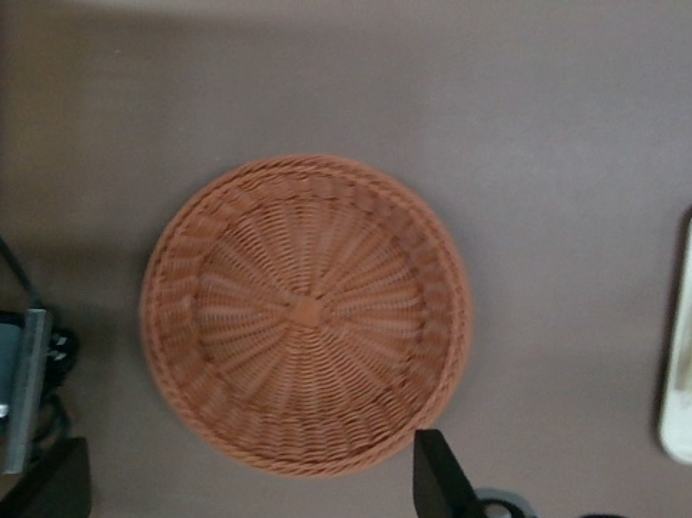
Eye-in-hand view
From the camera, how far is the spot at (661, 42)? Maybe 51 centimeters.
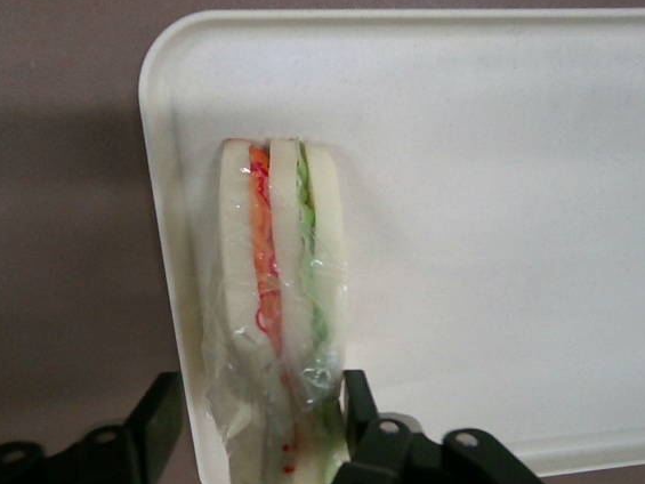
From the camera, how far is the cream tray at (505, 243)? Maybe 24 centimeters.
